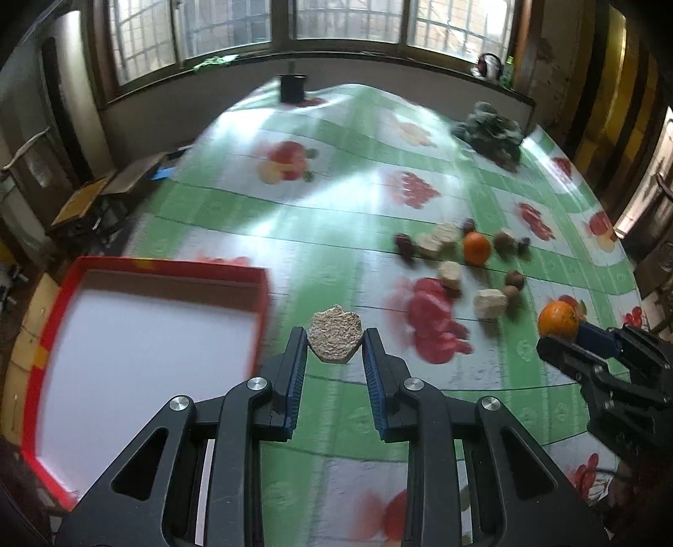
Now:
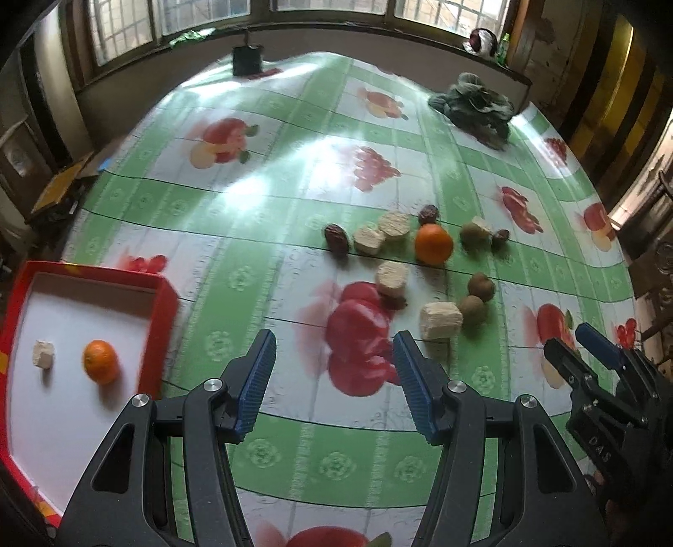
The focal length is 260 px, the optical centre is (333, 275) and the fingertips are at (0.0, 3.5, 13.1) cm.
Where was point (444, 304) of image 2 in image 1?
[493, 290]
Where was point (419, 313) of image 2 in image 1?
[473, 299]
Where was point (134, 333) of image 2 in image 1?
[226, 324]
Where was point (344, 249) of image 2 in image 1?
[410, 252]
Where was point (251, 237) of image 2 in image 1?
[329, 243]
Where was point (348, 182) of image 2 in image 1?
[400, 200]
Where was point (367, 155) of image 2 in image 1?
[411, 178]
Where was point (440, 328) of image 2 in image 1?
[493, 308]
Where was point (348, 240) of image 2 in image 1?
[412, 246]
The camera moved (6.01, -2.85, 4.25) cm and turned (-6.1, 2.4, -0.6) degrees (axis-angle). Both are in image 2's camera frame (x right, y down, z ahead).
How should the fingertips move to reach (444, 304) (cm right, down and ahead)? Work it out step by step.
Match in image 1: (493, 290)
Lens distortion: large, but it has little effect on this depth
Without the rotation = (493, 290) rotated by (6.1, -2.4, 0.6) degrees = (478, 264)
Parallax in y = 264 - 304 = -40 px
Pixels from centre = 264 - 275 = -11 px
Depth = (focal length * move down - pixels from centre * move ahead) / parallax = (260 * (-2.85) - (-11) * 4.25) / (-40) = (-741 - (-46.75)) / (-40) = -694.25 / (-40) = 17.4 cm
Right of the camera ≈ 8.0 cm
Down from the camera ≈ 2.1 cm
From the fingertips = (right, down, depth) - fingertips = (8.0, 2.1, 17.4) - (0.0, 3.5, 13.1) = (8.0, -1.4, 4.3) cm
If I closed now, would that point be between the fingertips? no
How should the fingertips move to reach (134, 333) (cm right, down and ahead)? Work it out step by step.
Match in image 1: (226, 324)
Lens distortion: too large to triangulate
Depth ≈ 15.9 cm
Right of the camera ≈ -15.9 cm
Down from the camera ≈ 4.7 cm
From the fingertips = (right, down, depth) - fingertips = (-15.9, 4.7, 15.9) - (0.0, 3.5, 13.1) = (-15.9, 1.2, 2.8) cm
If I closed now, would that point be between the fingertips? no
